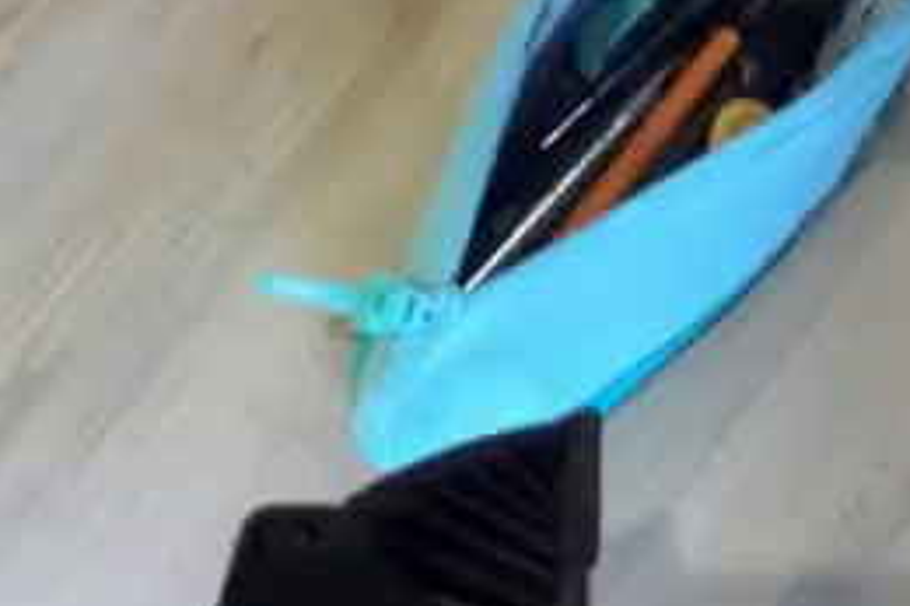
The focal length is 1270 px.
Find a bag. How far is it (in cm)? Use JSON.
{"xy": [488, 359], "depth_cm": 38.4}
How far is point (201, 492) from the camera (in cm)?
45.9
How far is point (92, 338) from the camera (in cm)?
47.6
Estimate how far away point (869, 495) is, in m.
0.435
